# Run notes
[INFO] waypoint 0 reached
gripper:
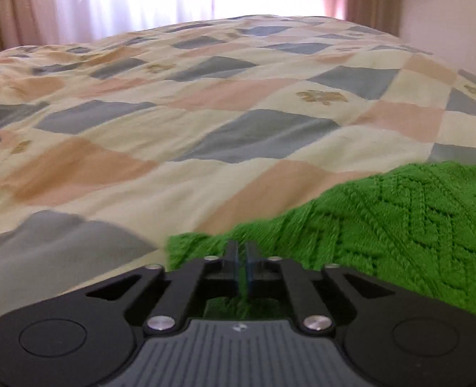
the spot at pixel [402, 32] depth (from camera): 64.0 inches.
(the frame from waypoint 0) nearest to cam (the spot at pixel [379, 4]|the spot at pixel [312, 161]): The spot at pixel [312, 161].
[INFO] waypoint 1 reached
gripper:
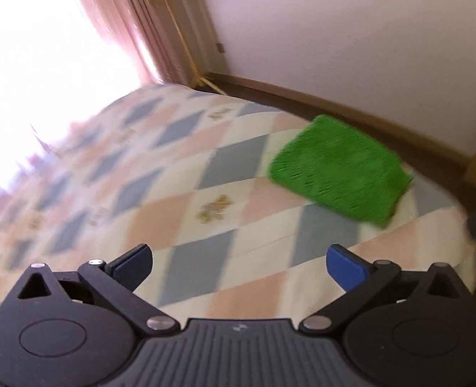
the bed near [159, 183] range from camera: 26.6 inches.
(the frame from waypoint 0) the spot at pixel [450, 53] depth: 49.5 inches.
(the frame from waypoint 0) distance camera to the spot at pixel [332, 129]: 12.3 inches.
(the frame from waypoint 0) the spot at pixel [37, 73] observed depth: 21.4 inches.
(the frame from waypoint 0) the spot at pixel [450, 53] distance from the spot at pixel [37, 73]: 90.5 inches.
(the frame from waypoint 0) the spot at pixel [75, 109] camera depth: 15.2 inches.
